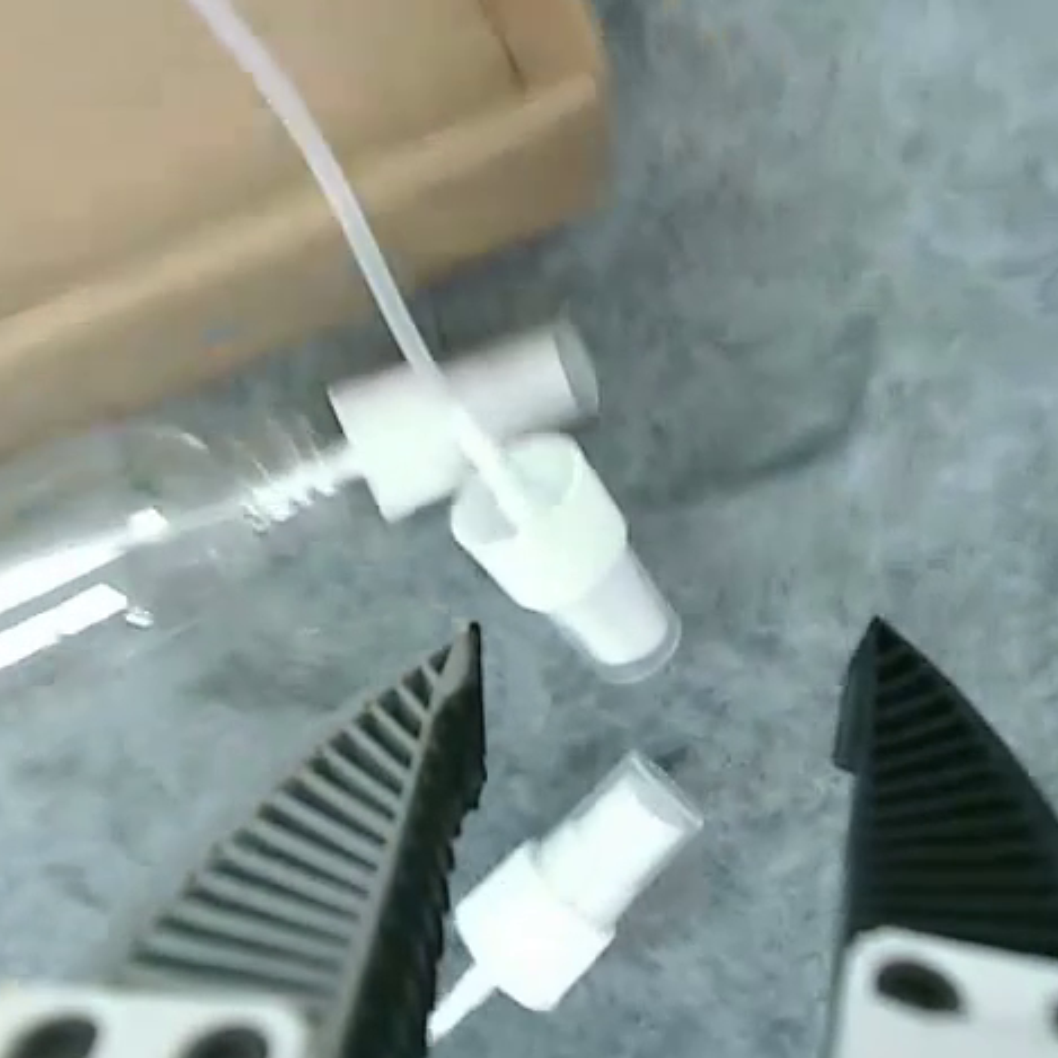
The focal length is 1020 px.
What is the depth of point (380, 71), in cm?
17.7
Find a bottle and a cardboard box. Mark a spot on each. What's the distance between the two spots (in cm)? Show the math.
Bottle: pixel (50, 565), depth ≈ 17.8 cm
Cardboard box: pixel (102, 226), depth ≈ 18.2 cm
Offset in the image plane ≈ 6.1 cm
Depth offset = 18.2 − 17.8 = 0.4 cm
Distance = √(offset in the image plane² + depth offset²) = √(6.1² + 0.4²) = 6.1 cm
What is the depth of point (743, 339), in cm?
17.5
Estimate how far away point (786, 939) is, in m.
0.179
